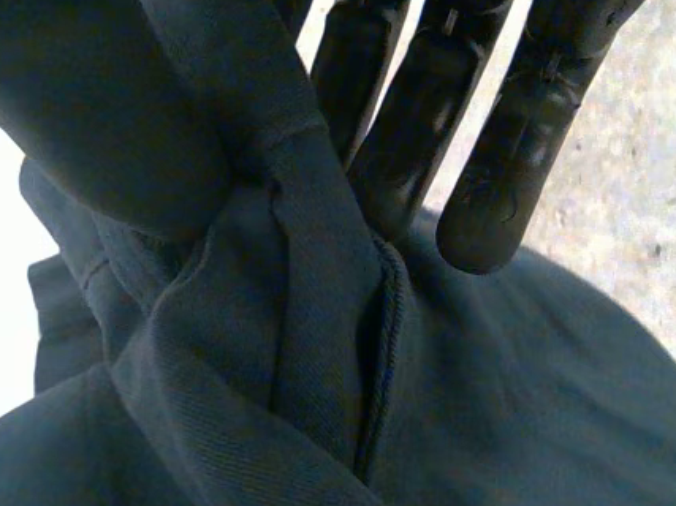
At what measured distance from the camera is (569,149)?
481 millimetres

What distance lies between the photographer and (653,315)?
17.60 inches

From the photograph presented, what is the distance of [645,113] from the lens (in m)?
0.460

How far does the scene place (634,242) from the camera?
1.497 ft

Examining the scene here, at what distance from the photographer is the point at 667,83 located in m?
0.456

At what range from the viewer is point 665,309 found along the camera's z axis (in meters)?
0.444
